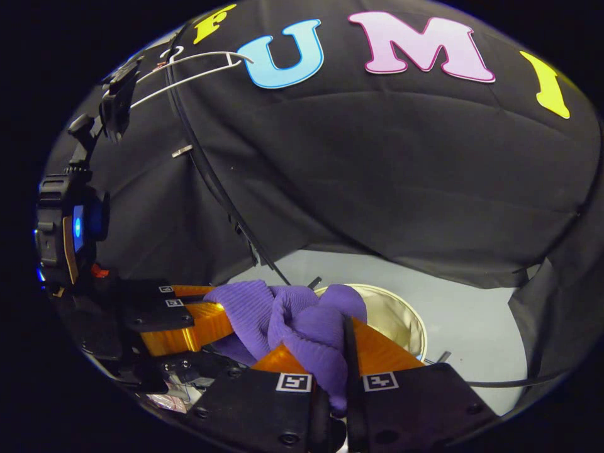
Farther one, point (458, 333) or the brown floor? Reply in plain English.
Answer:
I can't see the brown floor here.
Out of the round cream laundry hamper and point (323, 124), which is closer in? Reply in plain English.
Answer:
Measured from the camera, the closer of the round cream laundry hamper and point (323, 124) is the round cream laundry hamper.
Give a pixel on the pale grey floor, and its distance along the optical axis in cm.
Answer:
(477, 308), 57 centimetres
